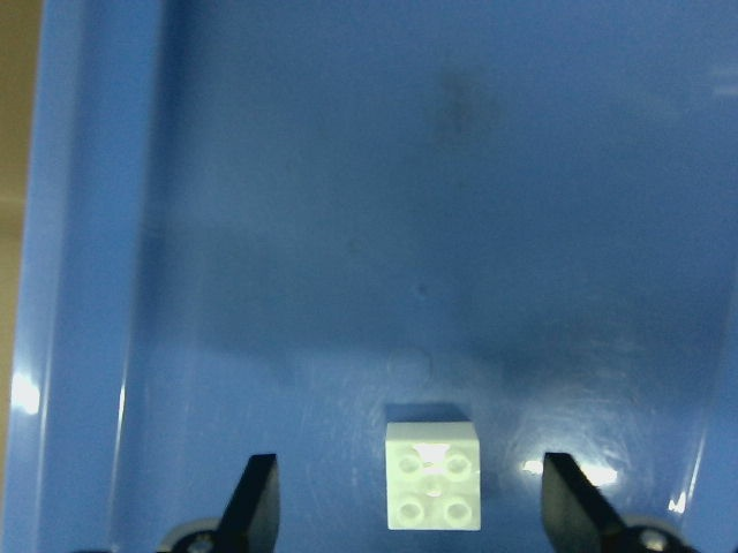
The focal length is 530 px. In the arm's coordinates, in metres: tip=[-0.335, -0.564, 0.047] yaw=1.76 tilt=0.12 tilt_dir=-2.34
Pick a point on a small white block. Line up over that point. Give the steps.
Small white block: at (432, 475)
Going straight down, the gripper lands at: (413, 440)
Error right in the image ≈ 0.007 m
Error up in the image ≈ -0.012 m
Image right, in the arm's axes = (cos(yaw), sin(yaw)) = (cos(1.76), sin(1.76)) = (-0.188, 0.982)
Image up, in the arm's axes = (-sin(yaw), cos(yaw)) = (-0.982, -0.188)
Move = error right · image right + error up · image up = 0.007 · (-0.188, 0.982) + (-0.012) · (-0.982, -0.188) = (0.010, 0.009) m
New position = tip + move = (-0.335, -0.564) + (0.010, 0.009) = (-0.325, -0.555) m
Distance to move = √(0.010² + 0.009²) = 0.013 m
Lined up before the move (within 0.02 m)? 0.013 < 0.02, so yes
